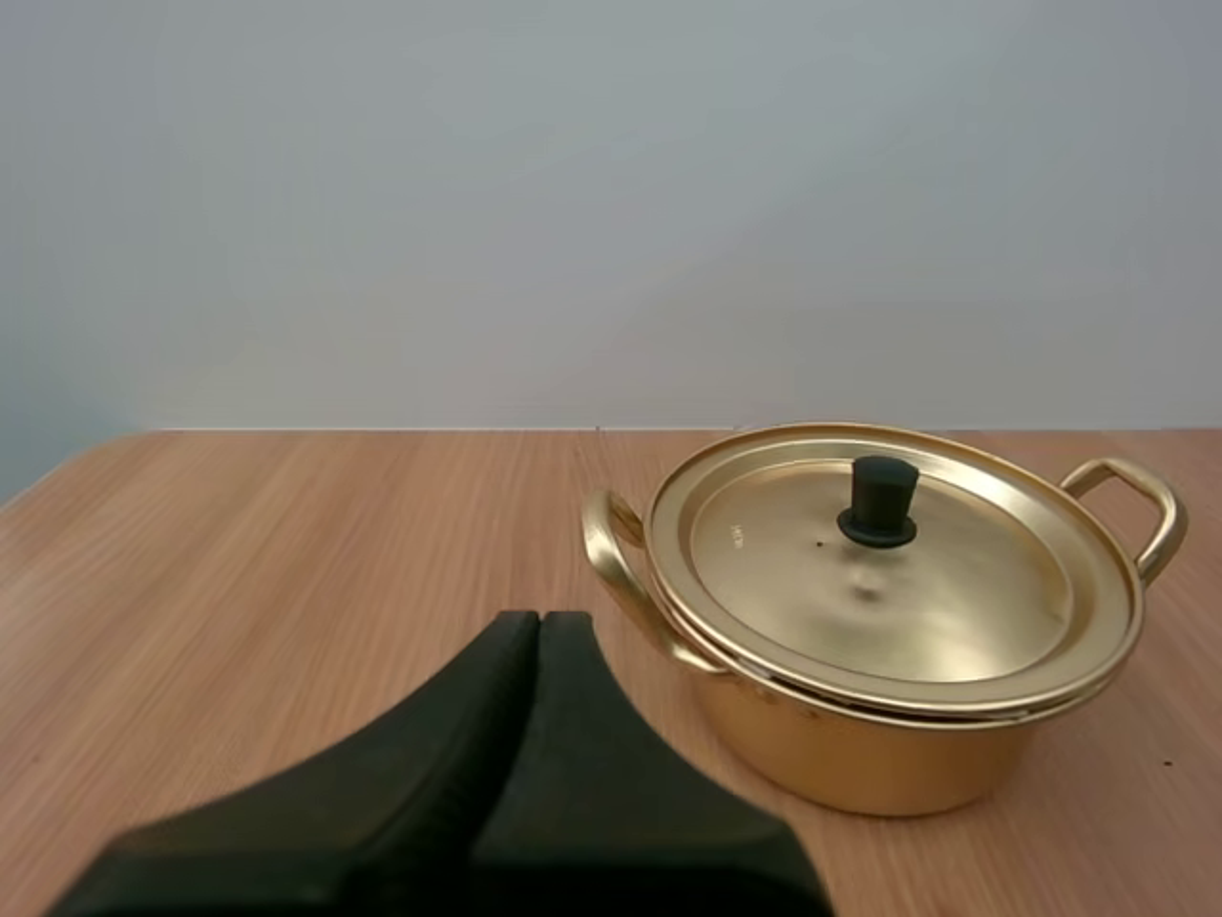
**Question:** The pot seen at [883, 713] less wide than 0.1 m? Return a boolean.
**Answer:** false

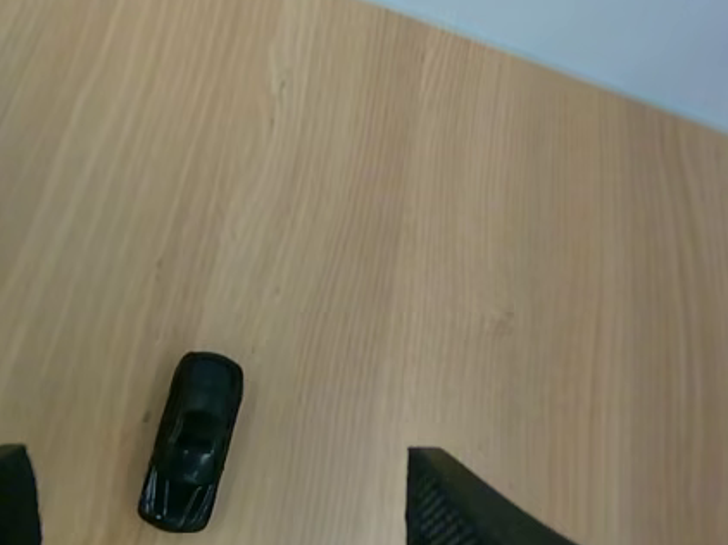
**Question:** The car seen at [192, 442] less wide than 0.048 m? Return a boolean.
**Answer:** true

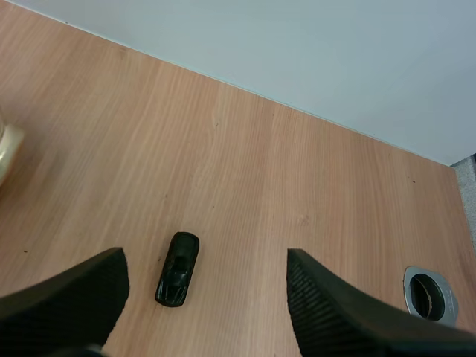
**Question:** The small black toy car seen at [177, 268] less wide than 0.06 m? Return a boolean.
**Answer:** true

